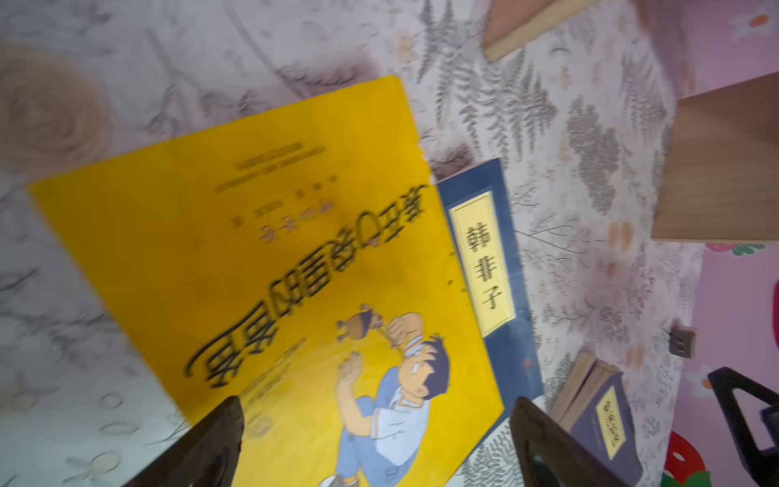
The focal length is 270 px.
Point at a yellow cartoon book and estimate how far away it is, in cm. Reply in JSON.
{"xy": [258, 240], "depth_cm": 10.7}
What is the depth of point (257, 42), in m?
0.121
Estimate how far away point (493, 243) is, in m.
0.184
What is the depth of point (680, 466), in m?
0.528
